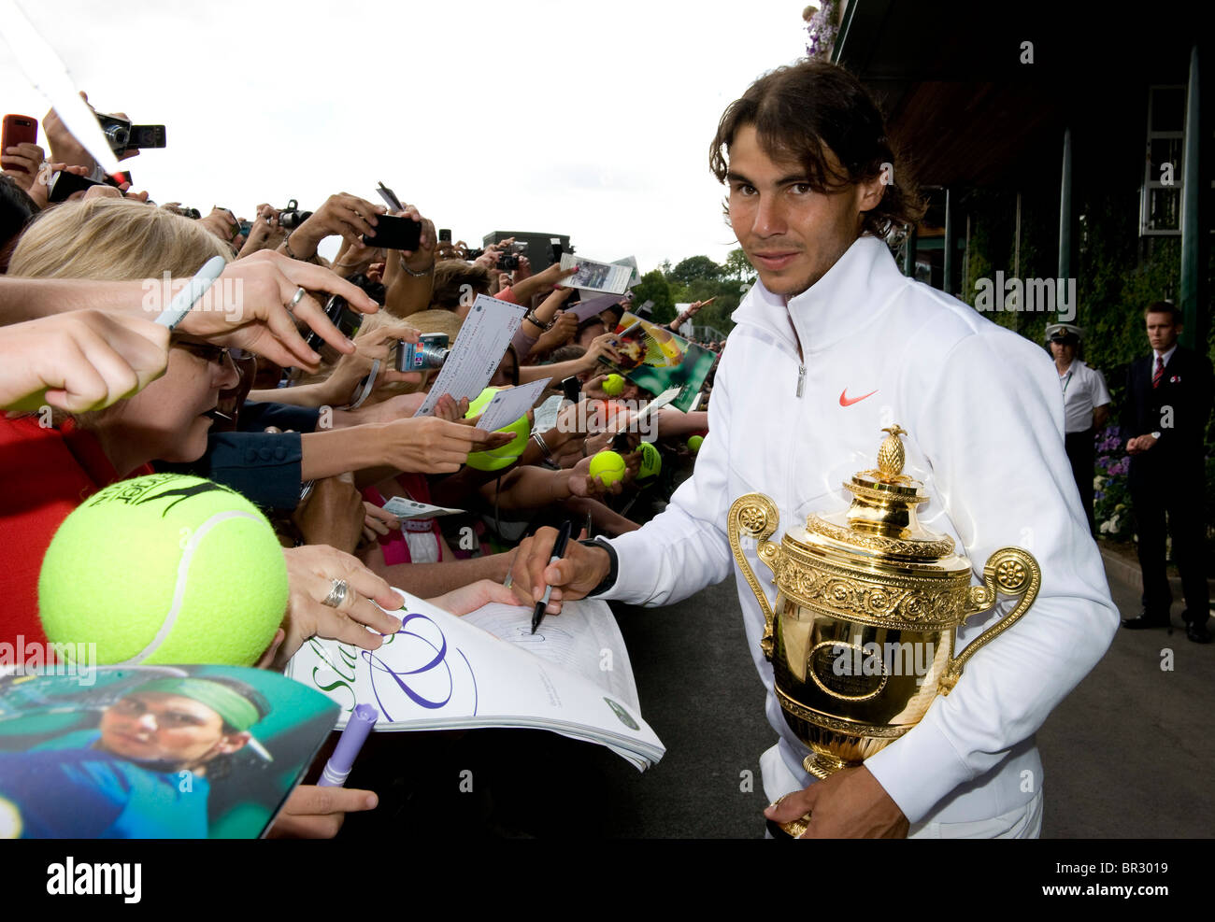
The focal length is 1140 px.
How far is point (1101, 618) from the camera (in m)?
1.124
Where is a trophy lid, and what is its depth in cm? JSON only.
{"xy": [883, 517], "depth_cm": 109.9}
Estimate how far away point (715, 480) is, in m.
1.529
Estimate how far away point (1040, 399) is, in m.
1.165
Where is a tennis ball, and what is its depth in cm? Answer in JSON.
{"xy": [164, 574], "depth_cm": 81.1}
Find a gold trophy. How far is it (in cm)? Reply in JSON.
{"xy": [866, 611], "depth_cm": 109.1}
